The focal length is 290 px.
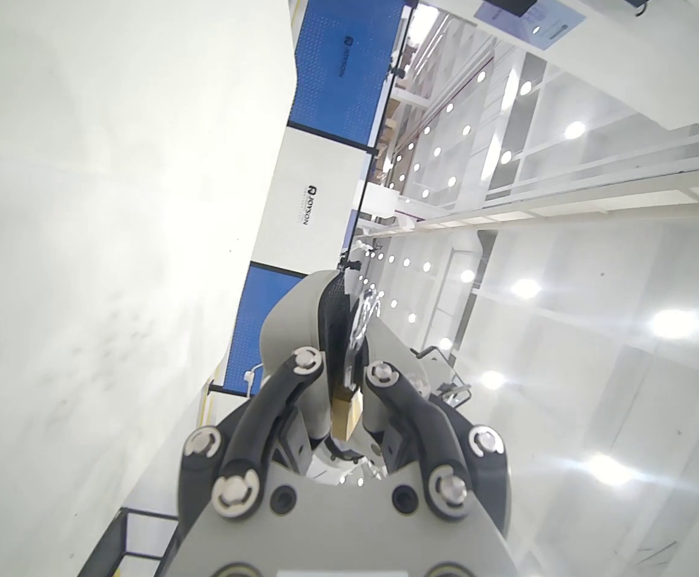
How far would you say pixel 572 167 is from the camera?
19.334ft

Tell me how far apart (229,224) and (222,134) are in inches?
5.34

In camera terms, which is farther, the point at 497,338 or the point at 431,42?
the point at 431,42

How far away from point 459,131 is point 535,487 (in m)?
9.900

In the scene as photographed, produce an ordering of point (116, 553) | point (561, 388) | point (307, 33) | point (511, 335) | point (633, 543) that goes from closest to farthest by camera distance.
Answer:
point (116, 553) < point (307, 33) < point (633, 543) < point (561, 388) < point (511, 335)

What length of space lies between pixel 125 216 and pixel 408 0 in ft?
11.729

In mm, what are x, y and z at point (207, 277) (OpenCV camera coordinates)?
(-177, -14, 359)

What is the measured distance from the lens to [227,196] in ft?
1.153

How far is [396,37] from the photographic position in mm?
2641

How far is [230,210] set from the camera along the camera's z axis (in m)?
0.377

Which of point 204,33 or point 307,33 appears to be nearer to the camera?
point 204,33

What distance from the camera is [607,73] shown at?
2.541 m

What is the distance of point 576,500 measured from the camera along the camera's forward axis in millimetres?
4737

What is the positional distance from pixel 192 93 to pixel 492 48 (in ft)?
37.067

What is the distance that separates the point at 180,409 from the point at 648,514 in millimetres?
6744

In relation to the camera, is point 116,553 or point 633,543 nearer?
point 116,553

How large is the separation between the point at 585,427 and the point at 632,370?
1.317 meters

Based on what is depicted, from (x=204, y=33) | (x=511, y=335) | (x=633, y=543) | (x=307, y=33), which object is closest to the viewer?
(x=204, y=33)

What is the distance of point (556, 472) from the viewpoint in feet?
17.030

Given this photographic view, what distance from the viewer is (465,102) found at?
9.291 metres

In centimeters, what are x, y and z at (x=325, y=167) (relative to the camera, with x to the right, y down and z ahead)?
(-23.3, -119.6, 289.3)

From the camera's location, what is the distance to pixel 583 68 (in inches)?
103.65

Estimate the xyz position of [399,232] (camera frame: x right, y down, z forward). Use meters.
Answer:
(1.897, -2.121, 11.130)
